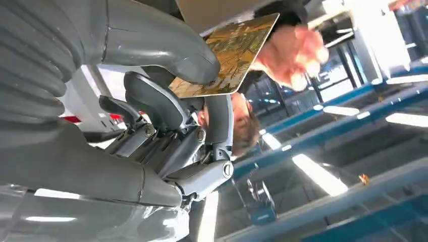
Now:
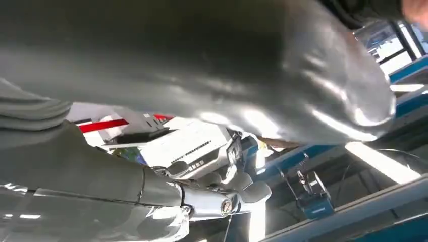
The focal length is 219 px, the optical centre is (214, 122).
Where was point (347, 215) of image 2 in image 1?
[287, 222]
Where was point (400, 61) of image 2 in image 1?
[344, 87]
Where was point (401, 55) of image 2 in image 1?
[345, 82]
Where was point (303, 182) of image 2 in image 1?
[251, 190]
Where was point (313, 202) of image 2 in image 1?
[258, 210]
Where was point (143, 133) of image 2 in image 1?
[96, 132]
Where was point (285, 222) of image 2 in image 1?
[233, 228]
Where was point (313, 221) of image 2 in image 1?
[258, 227]
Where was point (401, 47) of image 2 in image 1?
[346, 75]
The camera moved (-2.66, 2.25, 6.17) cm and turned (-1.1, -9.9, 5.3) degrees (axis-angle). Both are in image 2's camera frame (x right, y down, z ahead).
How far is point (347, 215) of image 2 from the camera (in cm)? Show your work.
Match in image 1: (287, 222)
Lens distortion: small
With the camera's turn undone = (287, 222) rotated by (1.1, 9.9, -5.3) degrees = (341, 215)
Parallax in x = 341 - 347 = -6 px, too small to triangulate
Estimated depth: about 213.0 cm
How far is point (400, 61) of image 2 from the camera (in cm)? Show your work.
Match in image 1: (344, 87)
Lens distortion: small
With the camera's turn undone = (344, 87) rotated by (1.1, 9.9, -5.3) degrees = (398, 62)
Parallax in x = 398 - 400 = -2 px, too small to triangulate
Estimated depth: about 433.4 cm
